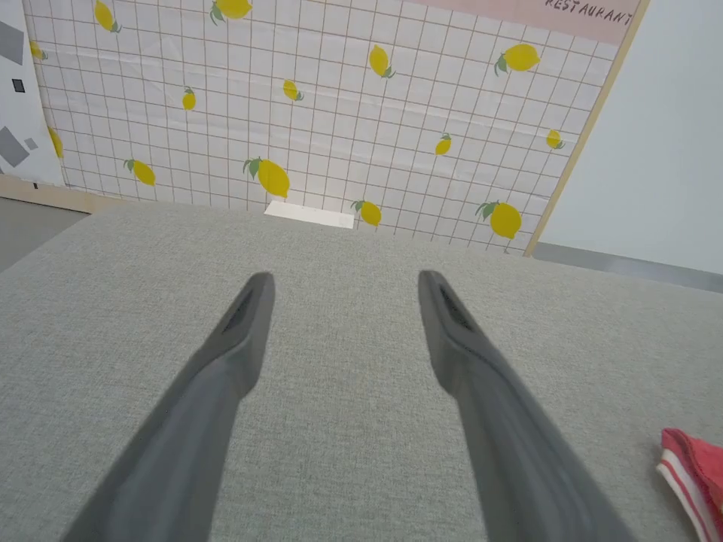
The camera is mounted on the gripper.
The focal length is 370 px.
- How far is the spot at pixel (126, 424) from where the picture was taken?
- 0.195 m
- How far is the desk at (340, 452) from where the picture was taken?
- 0.206 m
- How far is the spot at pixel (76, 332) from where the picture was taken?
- 0.240 m
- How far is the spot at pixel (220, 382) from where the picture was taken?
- 0.074 m
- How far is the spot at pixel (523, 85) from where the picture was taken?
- 0.776 m
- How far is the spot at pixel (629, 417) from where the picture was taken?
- 0.259 m
